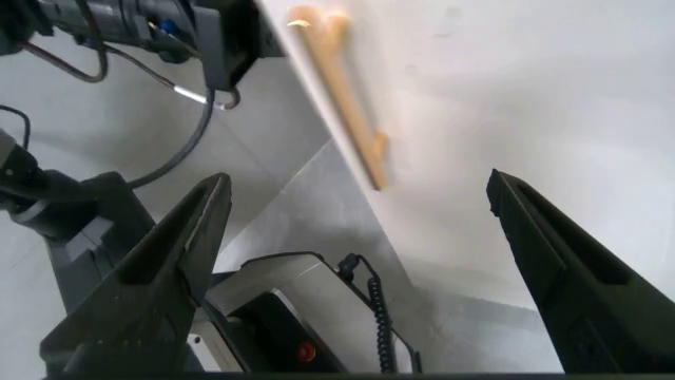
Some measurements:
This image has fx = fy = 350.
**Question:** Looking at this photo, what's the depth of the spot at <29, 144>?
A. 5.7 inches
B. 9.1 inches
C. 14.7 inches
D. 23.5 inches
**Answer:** D.

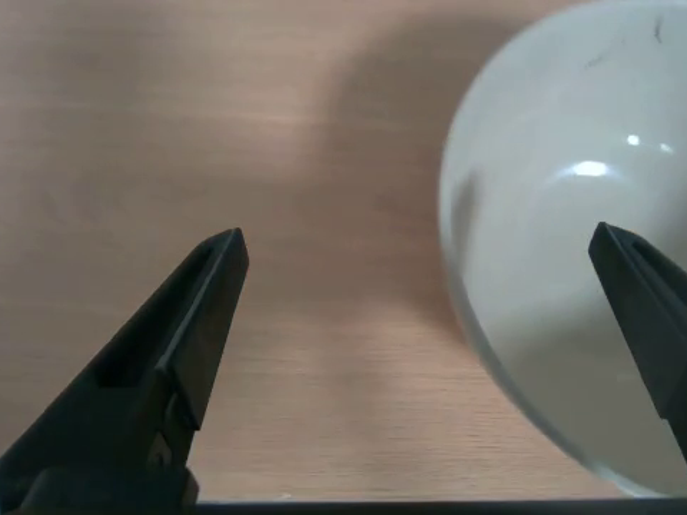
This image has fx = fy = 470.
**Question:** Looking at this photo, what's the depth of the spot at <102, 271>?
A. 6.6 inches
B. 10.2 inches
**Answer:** A.

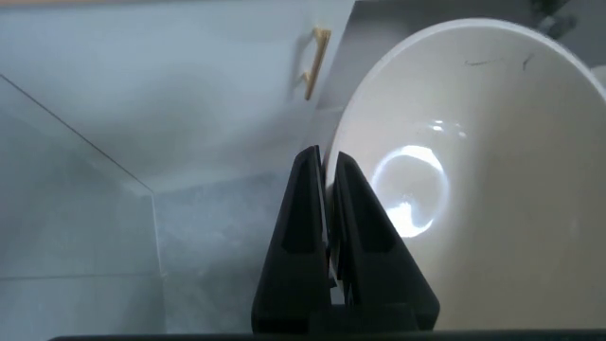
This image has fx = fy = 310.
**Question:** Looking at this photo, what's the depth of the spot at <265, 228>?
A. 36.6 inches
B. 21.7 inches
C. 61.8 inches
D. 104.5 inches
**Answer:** A.

